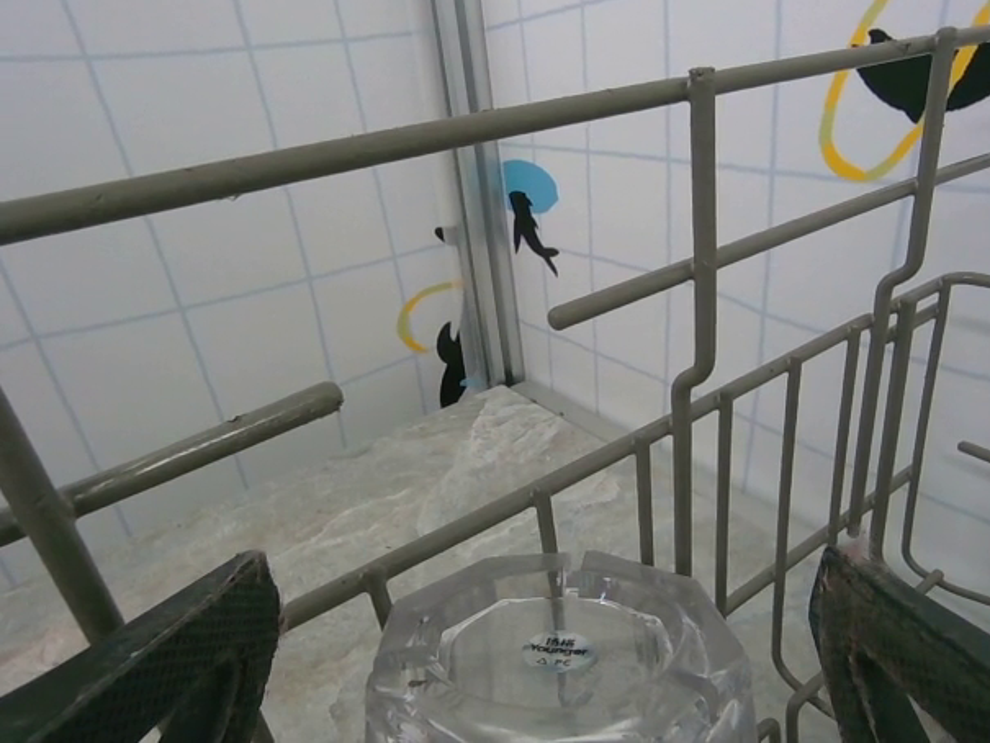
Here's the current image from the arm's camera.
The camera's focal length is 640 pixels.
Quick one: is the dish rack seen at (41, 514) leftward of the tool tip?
Yes.

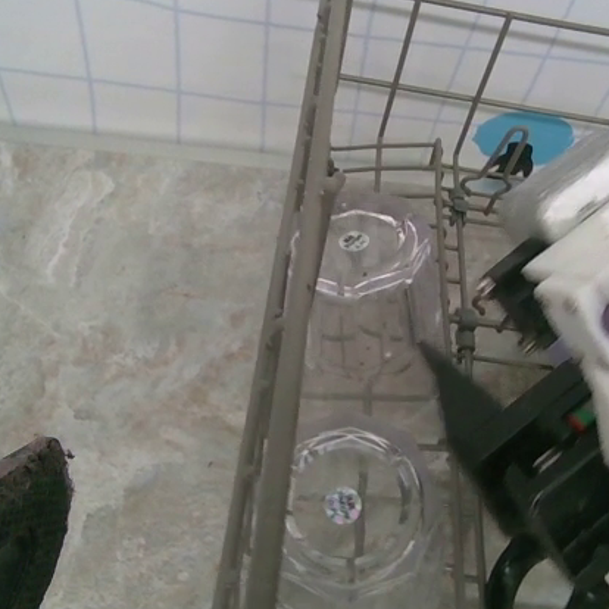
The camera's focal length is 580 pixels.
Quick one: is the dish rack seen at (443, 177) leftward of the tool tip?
No.

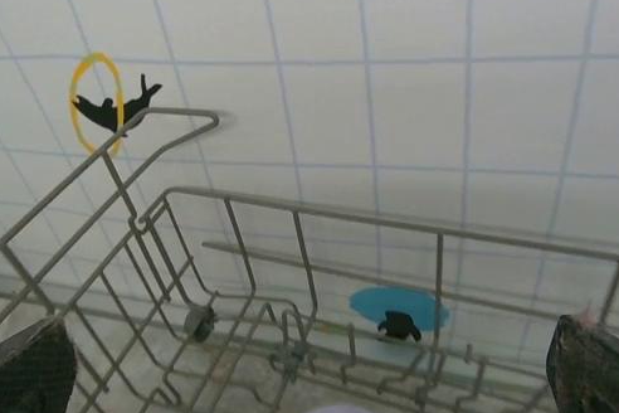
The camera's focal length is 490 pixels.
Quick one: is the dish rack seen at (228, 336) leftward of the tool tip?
Yes.

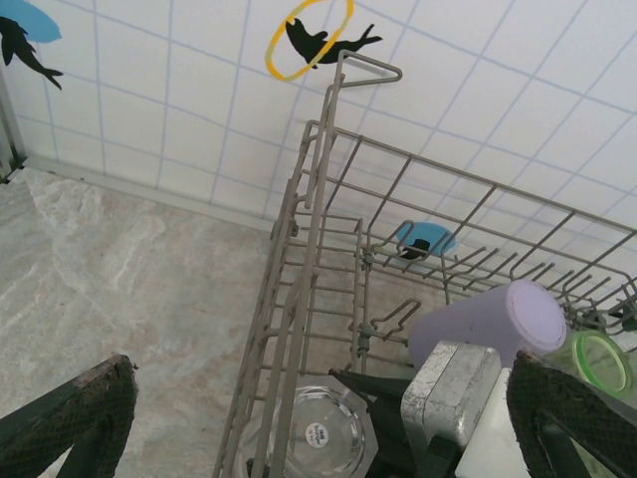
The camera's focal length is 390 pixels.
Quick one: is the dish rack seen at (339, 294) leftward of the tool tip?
No.

